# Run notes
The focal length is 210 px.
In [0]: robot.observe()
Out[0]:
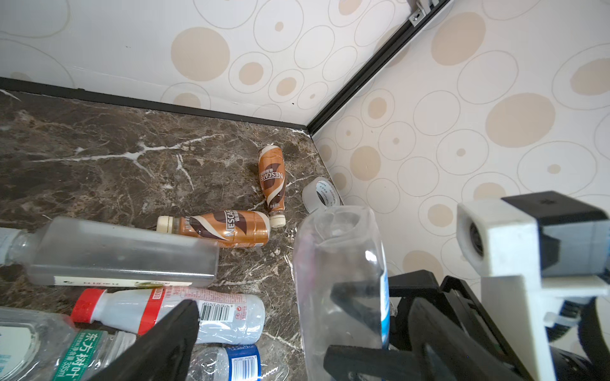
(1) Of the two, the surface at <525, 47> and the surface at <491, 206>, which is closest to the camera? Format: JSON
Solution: {"result": "surface at <491, 206>"}
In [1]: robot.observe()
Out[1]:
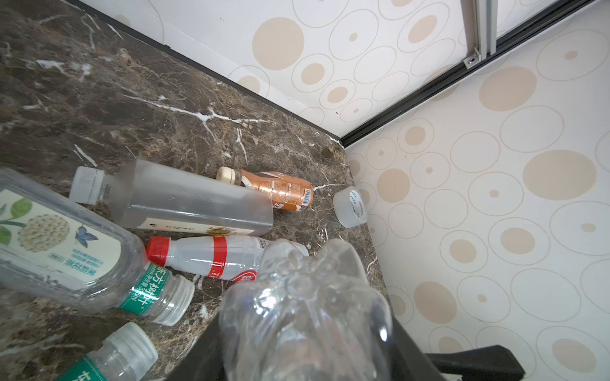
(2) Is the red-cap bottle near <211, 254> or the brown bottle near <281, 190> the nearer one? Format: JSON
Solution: {"result": "red-cap bottle"}
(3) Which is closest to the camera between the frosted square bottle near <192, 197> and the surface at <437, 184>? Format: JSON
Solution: {"result": "frosted square bottle near <192, 197>"}
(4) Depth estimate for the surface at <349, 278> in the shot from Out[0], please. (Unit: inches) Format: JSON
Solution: {"result_in": 4.3}
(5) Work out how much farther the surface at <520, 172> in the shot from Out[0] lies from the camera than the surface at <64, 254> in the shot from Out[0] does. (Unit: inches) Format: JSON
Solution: {"result_in": 9.9}
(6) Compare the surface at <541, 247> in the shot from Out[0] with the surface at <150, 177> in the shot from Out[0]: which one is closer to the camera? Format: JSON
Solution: {"result": "surface at <541, 247> in the shot from Out[0]"}
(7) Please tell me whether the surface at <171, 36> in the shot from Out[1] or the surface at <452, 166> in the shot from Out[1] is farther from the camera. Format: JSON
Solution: {"result": "surface at <452, 166> in the shot from Out[1]"}
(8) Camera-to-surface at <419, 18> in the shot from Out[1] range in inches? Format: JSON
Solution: {"result_in": 17.3}
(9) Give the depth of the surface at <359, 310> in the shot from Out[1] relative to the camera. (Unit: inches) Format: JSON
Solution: {"result_in": 2.8}
